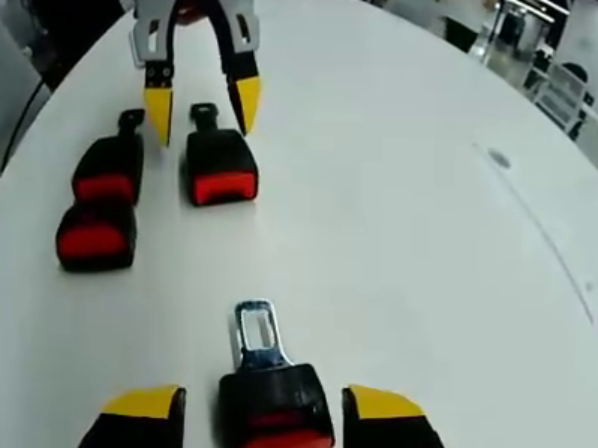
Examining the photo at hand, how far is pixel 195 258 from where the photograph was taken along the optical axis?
19.8cm

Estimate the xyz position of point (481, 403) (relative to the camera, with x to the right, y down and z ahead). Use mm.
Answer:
(128, 117, 163)

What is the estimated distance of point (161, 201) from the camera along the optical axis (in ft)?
0.735

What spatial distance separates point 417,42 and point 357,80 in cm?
55.3

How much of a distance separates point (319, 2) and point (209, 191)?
3.858 ft

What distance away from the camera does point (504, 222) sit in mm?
292

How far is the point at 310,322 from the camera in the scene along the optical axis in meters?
0.184

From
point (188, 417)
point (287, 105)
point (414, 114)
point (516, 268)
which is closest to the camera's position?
point (188, 417)

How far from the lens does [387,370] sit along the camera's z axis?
171mm

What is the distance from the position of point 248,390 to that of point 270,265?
92mm

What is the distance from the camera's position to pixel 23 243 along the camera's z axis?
0.565ft

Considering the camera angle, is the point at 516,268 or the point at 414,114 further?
the point at 414,114

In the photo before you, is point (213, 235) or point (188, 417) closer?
point (188, 417)

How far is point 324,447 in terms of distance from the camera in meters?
0.120

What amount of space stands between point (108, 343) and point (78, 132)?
0.241 m

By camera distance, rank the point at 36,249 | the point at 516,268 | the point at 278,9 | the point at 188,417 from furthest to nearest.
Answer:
the point at 278,9 > the point at 516,268 > the point at 36,249 > the point at 188,417

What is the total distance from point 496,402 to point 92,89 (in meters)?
0.544

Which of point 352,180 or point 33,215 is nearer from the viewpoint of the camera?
point 33,215

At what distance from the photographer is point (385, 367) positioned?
0.566 ft

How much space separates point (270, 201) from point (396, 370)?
0.498ft

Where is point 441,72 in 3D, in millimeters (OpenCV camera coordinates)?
(335, -340, 615)

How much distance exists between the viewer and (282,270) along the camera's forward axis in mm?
205

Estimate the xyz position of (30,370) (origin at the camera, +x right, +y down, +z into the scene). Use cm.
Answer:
(-15.3, 8.7, 12.0)
